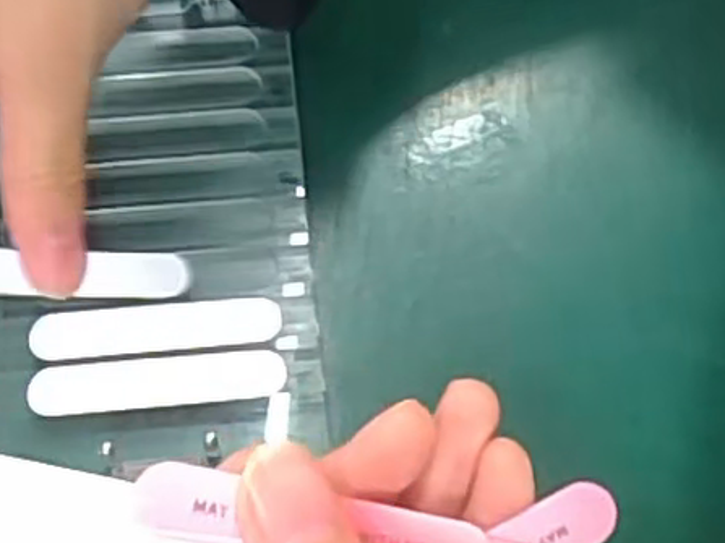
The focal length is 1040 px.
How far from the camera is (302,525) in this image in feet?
0.437

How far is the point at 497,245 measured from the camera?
23.8cm

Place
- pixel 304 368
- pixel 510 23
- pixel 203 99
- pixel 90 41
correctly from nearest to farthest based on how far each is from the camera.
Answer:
1. pixel 90 41
2. pixel 304 368
3. pixel 203 99
4. pixel 510 23

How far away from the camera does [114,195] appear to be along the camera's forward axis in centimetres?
22.8

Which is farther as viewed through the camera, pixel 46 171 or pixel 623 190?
pixel 623 190

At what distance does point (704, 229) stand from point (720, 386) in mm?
37

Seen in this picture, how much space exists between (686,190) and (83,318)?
14.0 centimetres

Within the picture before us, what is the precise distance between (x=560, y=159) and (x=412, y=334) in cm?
5.8

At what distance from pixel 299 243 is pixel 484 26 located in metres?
0.084

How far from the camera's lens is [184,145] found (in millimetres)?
235

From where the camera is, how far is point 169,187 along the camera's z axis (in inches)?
9.04

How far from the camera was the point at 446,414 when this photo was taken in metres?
0.154

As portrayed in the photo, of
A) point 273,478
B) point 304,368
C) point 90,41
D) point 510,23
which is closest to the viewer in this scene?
point 273,478

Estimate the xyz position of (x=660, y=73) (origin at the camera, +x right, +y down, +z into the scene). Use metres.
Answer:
(0.074, -0.049, 0.261)

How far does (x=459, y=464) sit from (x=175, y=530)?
0.138ft

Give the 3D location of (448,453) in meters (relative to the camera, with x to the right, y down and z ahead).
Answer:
(0.012, 0.026, 0.152)

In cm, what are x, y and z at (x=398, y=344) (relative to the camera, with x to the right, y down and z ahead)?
(0.8, 1.6, 22.5)

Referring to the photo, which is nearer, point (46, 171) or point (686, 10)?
point (46, 171)

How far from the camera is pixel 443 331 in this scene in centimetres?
22.8

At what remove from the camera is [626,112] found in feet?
0.836

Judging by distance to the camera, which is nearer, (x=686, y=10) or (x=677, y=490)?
(x=677, y=490)

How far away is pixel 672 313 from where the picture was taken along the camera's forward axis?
233 millimetres

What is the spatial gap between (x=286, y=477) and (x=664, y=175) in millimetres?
147
